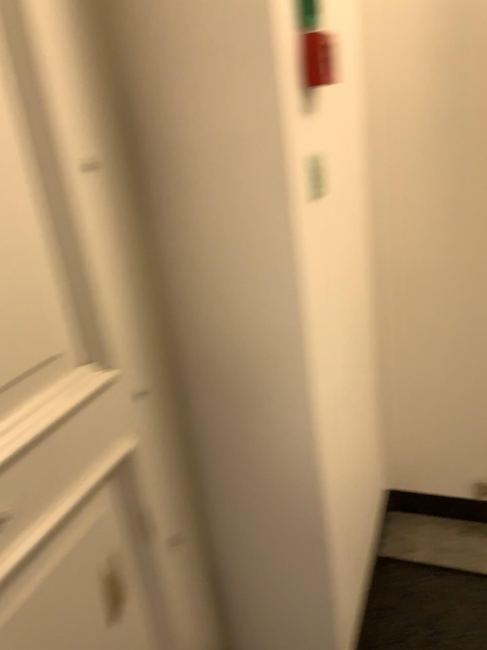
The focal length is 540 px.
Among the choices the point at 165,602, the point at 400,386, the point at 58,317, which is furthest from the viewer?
the point at 400,386

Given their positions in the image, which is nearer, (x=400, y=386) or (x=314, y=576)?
(x=314, y=576)

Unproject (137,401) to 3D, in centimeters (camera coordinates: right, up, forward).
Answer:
(-19, -15, 98)

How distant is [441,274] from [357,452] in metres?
0.62

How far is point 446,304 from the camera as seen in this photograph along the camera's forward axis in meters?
1.66

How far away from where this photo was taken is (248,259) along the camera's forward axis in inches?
40.3

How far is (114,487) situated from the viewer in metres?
0.94

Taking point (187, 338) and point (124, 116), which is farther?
point (187, 338)

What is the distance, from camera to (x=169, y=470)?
1.08m

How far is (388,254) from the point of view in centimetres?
168

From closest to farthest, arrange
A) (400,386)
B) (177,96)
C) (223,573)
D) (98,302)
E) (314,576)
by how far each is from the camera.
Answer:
1. (98,302)
2. (177,96)
3. (314,576)
4. (223,573)
5. (400,386)

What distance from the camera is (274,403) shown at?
3.66ft

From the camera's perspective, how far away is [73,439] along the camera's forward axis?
0.82 metres

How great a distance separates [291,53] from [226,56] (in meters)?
0.11

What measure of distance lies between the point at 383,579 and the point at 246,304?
1143 millimetres

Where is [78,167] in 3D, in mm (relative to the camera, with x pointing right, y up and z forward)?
(-247, 226, 808)

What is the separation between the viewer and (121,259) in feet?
3.01

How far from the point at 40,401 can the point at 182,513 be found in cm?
46

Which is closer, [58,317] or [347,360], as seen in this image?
[58,317]

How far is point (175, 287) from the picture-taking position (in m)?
1.09

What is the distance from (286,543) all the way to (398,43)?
1332 mm

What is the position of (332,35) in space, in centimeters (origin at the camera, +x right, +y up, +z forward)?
(18, 55, 105)

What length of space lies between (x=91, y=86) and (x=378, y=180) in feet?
3.29
